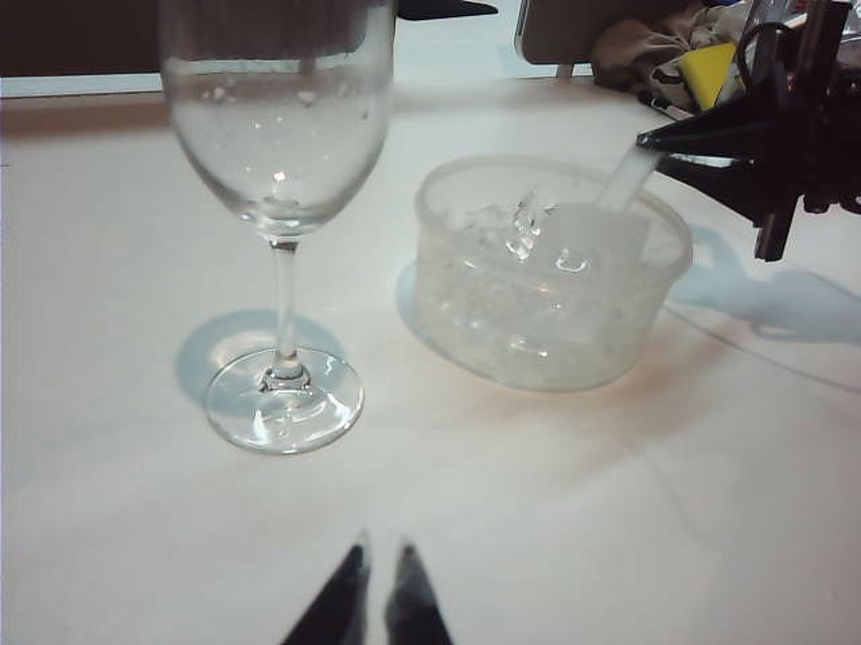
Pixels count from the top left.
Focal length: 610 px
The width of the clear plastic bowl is 5.1 inches.
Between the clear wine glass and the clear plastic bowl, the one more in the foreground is the clear wine glass.
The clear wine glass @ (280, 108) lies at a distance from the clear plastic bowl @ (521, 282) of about 5.5 inches.
